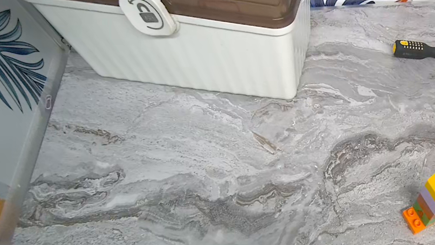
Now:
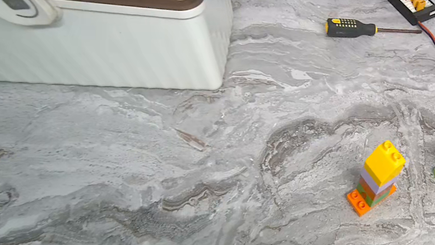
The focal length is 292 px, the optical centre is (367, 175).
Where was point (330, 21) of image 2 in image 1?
[398, 42]
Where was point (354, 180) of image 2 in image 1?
[410, 197]
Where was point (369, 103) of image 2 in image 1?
[430, 123]
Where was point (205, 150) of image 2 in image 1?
[276, 154]
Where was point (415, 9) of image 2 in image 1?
out of view
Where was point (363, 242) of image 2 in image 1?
out of view
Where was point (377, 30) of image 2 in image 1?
out of view
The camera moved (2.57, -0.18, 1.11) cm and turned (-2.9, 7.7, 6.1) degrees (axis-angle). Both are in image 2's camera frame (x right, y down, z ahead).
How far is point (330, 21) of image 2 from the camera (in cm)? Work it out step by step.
Match in image 1: (398, 42)
Lens distortion: small, but non-square pixels can throw off triangulation
Depth ≈ 50.8 cm
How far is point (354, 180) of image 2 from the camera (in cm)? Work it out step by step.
Match in image 1: (410, 197)
Lens distortion: small
Corrected for the turn = (410, 197) rotated by (2.9, -7.7, -6.1) degrees = (372, 179)
Disparity in x = 372 − 354 = 18 px
Pixels from centre = 372 − 367 = 5 px
Depth = (focal length × move right − pixels from centre × move ahead) ÷ disparity = (292 × 2.57 − 5 × 1.11) ÷ 18 = (750.44 − 5.55) ÷ 18 = 744.89 ÷ 18 = 41.4 cm
